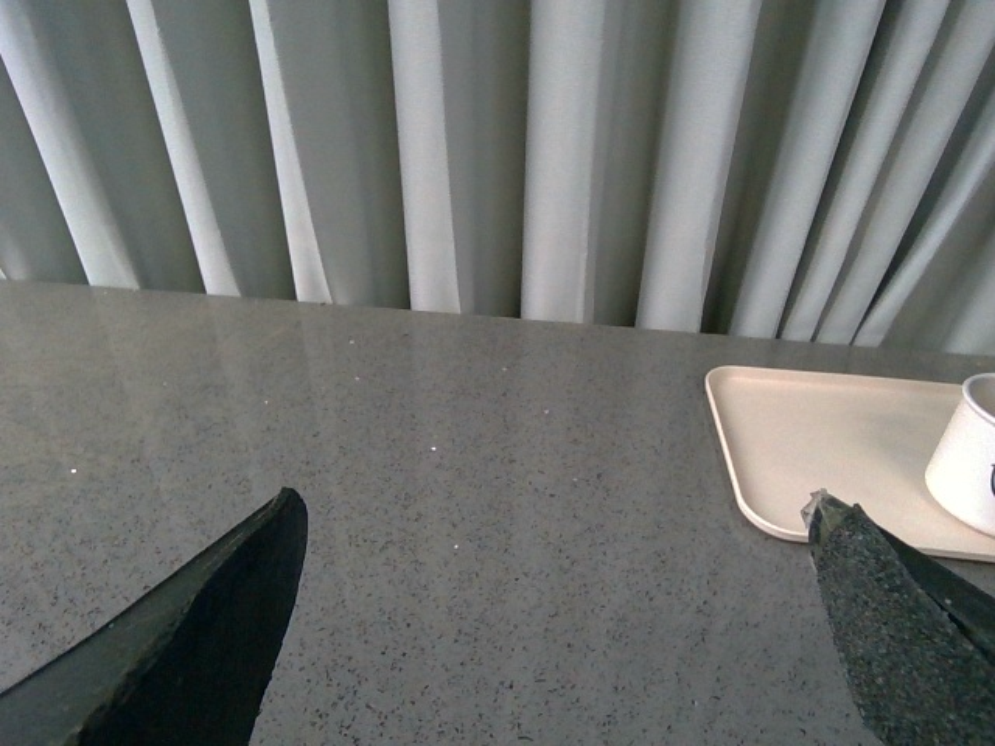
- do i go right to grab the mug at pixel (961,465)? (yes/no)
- Yes.
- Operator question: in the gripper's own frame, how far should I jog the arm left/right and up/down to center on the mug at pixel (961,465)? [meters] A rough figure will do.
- 0.30 m right and 0.18 m down.
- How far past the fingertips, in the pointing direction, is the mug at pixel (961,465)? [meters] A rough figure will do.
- 0.25 m.
